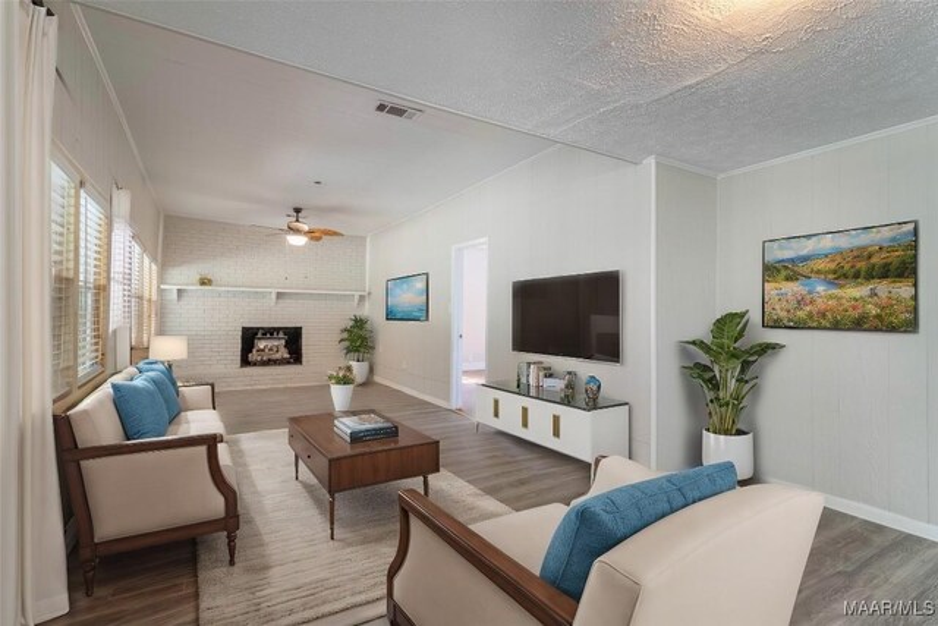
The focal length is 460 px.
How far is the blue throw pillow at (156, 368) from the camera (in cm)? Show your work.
Opposite edges: (137, 364), (178, 390)
Physical span: about 40.3 cm
Apparent span = sqrt((178 - 137)^2 + (390 - 364)^2) = 49 px
Distance from the camera = focal length * physical span / apparent span = 460 * 40.3 / 49 = 378.3 cm
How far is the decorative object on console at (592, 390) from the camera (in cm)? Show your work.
Opposite edges: (593, 374), (591, 406)
Physical span: about 26.2 cm
Apparent span = sqrt((593 - 591)^2 + (406 - 374)^2) = 32 px
Distance from the camera = focal length * physical span / apparent span = 460 * 26.2 / 32 = 376.6 cm
